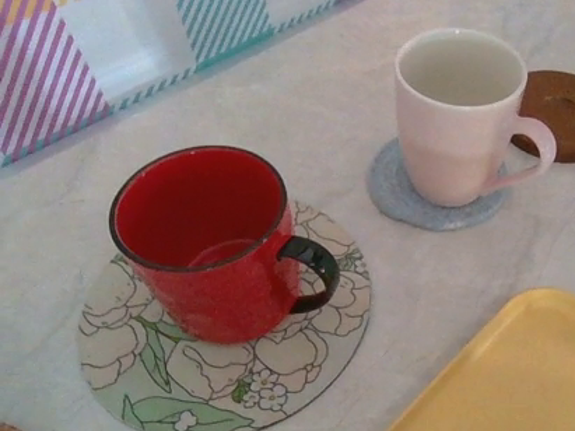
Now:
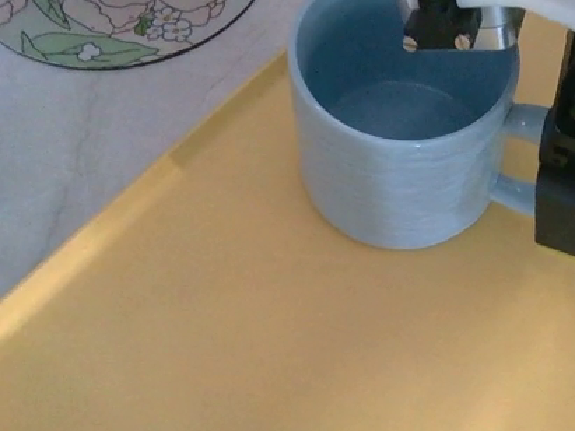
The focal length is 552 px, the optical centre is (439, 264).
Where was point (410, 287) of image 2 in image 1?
out of view
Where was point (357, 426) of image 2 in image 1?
out of view
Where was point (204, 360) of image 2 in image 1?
out of view
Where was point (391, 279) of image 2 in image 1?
out of view
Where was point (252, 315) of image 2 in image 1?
out of view
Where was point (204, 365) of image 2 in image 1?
out of view
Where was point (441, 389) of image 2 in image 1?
out of view
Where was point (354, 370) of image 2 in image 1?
out of view
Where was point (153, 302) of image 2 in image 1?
out of view
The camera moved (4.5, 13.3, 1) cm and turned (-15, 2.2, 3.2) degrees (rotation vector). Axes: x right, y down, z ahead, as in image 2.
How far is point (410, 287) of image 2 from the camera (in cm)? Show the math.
In image 1: out of view, so can't triangulate
Depth: about 26.6 cm
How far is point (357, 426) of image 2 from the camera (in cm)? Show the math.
In image 1: out of view, so can't triangulate
Depth: about 24.1 cm
